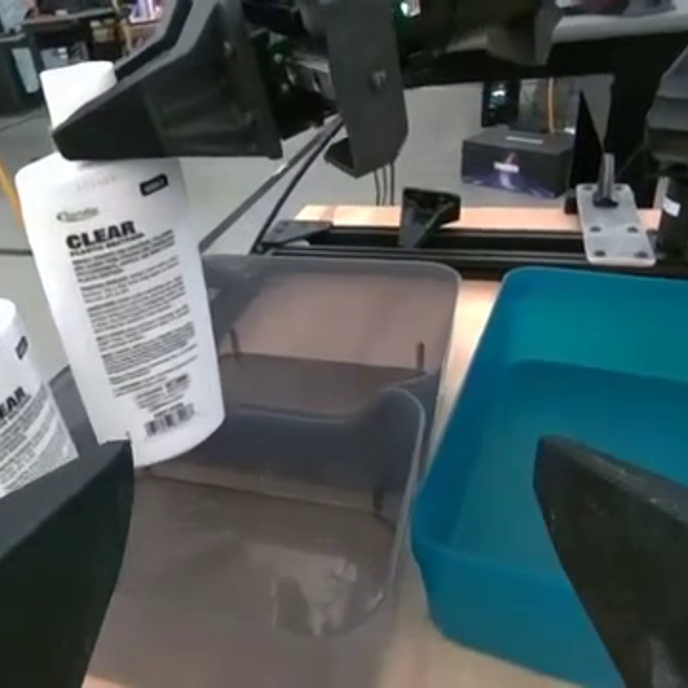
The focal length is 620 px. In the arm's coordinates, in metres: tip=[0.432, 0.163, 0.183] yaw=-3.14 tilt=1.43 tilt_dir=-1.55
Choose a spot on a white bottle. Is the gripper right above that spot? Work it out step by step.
White bottle: pixel (125, 287)
Spot straight below the gripper: below the image
Offset right in the image ≈ -0.080 m
Offset up in the image ≈ 0.165 m
Image right, in the arm's axes = (cos(yaw), sin(yaw)) = (cos(-3.14), sin(-3.14)) = (-1.000, -0.002)
Image up, in the arm's axes = (-sin(yaw), cos(yaw)) = (0.002, -1.000)
Move = offset right · image right + offset up · image up = -0.080 · (-1.000, -0.002) + 0.165 · (0.002, -1.000) = (0.080, -0.165) m
Goal = tip + move = (0.432, 0.163) + (0.080, -0.165) = (0.512, -0.002) m
Length of the move = √(0.080² + (-0.165)²) = 0.183 m
Lined up (within 0.02 m)? 0.183 ≥ 0.02, so no
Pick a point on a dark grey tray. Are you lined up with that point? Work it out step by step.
Dark grey tray: pixel (306, 480)
Spot straight below the gripper: below the image
Offset right in the image ≈ -0.012 m
Offset up in the image ≈ 0.184 m
Image right, in the arm's axes = (cos(yaw), sin(yaw)) = (cos(-3.14), sin(-3.14)) = (-1.000, -0.002)
Image up, in the arm's axes = (-sin(yaw), cos(yaw)) = (0.002, -1.000)
Move = offset right · image right + offset up · image up = -0.012 · (-1.000, -0.002) + 0.184 · (0.002, -1.000) = (0.012, -0.184) m
Goal = tip + move = (0.432, 0.163) + (0.012, -0.184) = (0.444, -0.021) m
Length of the move = √(0.012² + (-0.184)²) = 0.184 m
Lined up (within 0.02 m)? 0.184 ≥ 0.02, so no
